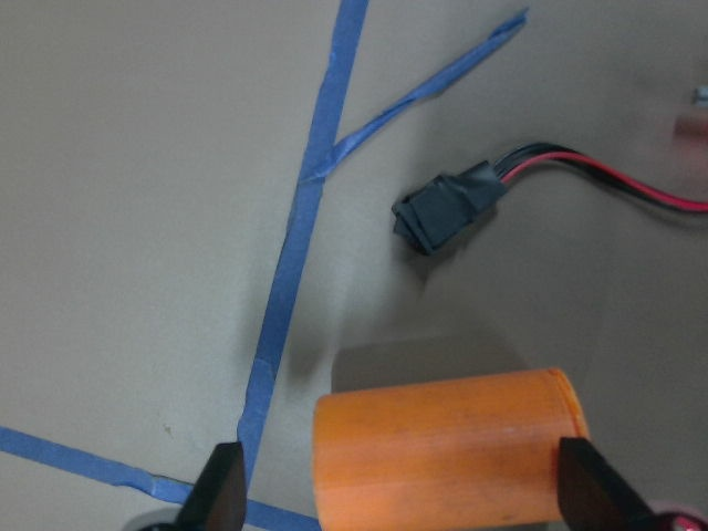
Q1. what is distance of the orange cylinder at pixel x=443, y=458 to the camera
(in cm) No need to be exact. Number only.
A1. 15

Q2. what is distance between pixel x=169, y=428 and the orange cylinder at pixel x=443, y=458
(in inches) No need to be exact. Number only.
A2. 4

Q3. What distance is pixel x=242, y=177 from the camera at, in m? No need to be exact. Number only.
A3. 0.19

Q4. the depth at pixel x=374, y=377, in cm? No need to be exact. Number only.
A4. 19

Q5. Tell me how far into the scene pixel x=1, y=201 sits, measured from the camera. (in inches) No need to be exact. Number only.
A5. 8

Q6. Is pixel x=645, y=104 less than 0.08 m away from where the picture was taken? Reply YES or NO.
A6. NO

